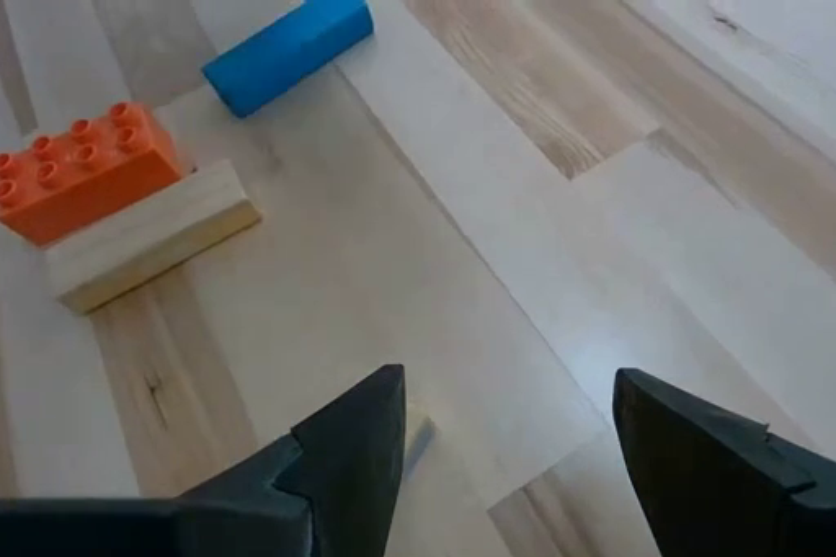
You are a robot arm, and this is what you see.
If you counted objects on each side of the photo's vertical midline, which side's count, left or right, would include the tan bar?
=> left
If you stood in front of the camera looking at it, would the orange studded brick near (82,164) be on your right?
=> yes
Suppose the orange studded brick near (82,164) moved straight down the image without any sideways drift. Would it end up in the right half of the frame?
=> no
